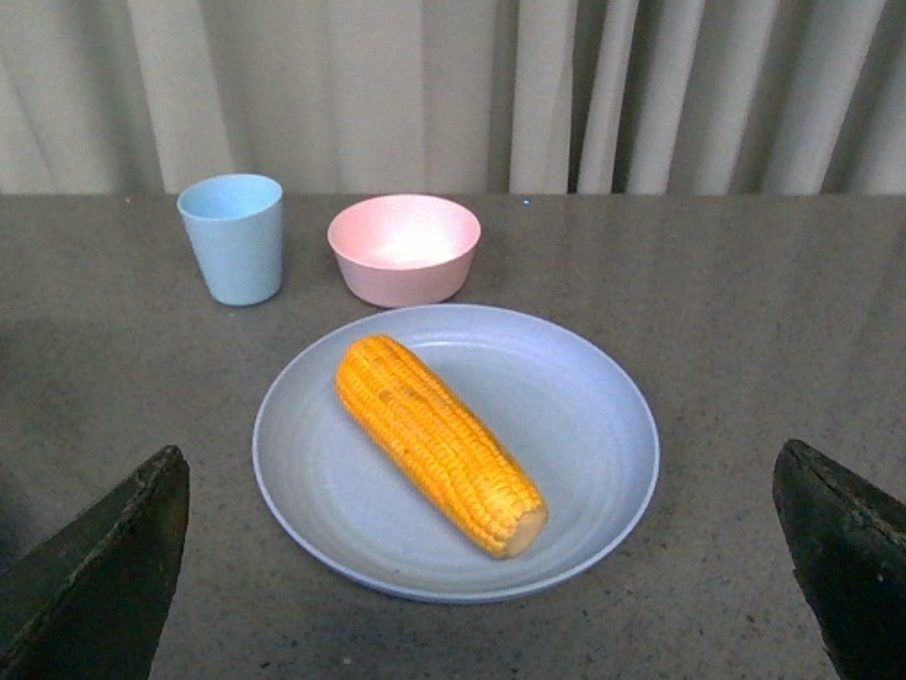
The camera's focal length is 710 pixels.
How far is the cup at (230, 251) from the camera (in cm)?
55.7
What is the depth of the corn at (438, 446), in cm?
37.9
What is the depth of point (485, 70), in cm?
66.9
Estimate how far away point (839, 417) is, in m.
0.447
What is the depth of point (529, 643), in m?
0.323
